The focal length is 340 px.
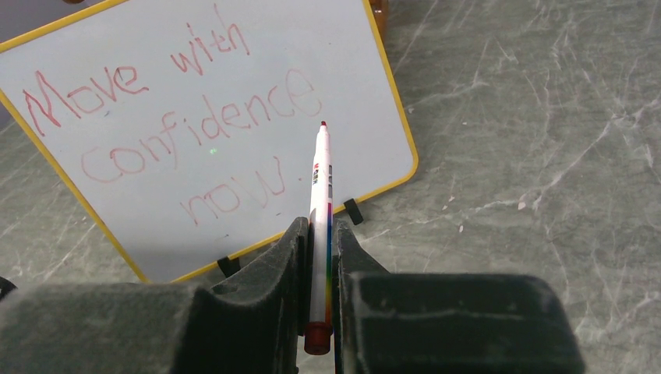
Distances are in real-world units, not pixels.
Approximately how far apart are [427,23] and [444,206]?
33.9 centimetres

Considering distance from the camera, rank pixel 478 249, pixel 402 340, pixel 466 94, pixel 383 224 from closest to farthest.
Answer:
pixel 402 340 → pixel 478 249 → pixel 383 224 → pixel 466 94

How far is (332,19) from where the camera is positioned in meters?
0.330

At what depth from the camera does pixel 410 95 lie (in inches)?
19.64

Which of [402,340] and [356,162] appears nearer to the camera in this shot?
[402,340]

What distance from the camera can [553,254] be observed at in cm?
35.9

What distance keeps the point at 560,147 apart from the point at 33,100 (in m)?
0.568

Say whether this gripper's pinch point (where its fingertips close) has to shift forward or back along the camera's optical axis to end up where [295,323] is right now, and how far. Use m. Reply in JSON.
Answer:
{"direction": "back", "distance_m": 0.049}

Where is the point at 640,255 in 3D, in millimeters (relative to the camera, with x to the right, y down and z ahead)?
(312, 72, 343)

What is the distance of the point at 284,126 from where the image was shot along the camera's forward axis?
1.168ft

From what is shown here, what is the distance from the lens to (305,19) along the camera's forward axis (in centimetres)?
32.6

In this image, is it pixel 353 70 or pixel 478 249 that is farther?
pixel 478 249

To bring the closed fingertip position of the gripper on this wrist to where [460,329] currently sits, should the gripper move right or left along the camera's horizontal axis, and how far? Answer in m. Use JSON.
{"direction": "right", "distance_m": 0.018}

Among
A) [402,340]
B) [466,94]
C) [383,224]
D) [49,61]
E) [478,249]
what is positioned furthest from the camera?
[466,94]

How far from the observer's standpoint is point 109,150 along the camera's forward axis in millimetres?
333

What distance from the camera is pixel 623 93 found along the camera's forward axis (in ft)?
1.433

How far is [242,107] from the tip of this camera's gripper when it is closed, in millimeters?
234

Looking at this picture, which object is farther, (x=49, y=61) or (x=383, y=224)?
(x=383, y=224)

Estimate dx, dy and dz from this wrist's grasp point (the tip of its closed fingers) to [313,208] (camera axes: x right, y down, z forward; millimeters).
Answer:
(-5, -8, 3)

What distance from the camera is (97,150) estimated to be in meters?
0.331

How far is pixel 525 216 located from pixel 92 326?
425 millimetres

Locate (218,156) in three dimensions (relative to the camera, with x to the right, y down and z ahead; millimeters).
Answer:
(-124, -31, 354)

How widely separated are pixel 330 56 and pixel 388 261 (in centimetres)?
23.2

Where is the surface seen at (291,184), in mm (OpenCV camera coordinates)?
(-50, -1, 378)

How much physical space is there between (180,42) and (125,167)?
0.136 m

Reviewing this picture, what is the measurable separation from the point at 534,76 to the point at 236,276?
52.6cm

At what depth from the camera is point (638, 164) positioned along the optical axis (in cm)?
38.9
